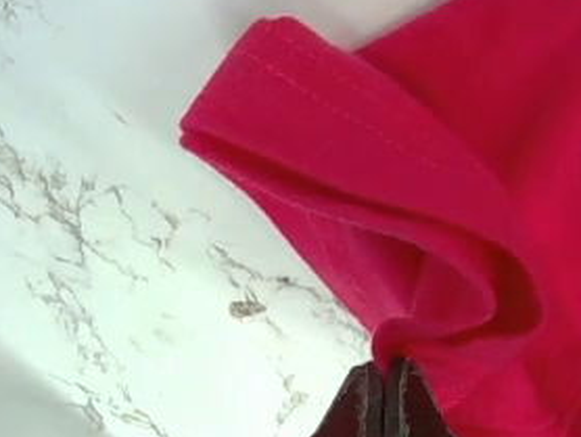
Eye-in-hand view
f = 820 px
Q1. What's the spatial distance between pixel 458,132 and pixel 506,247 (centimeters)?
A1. 3.5

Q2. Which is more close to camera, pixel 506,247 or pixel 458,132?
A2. pixel 506,247

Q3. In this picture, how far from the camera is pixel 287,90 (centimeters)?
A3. 16.0

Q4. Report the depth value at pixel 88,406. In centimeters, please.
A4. 26.8

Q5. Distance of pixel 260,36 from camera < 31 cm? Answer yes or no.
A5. Yes.

